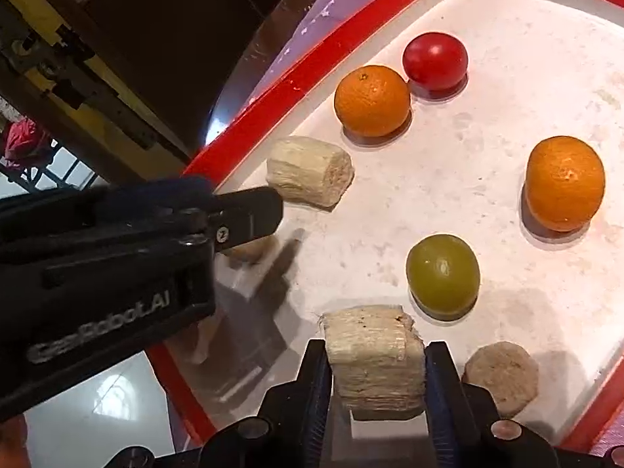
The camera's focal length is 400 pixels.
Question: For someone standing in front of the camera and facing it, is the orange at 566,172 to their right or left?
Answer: Left.

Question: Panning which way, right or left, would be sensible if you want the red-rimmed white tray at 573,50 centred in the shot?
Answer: Right.

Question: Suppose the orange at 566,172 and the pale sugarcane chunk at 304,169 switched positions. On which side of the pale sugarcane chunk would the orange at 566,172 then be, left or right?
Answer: Left.

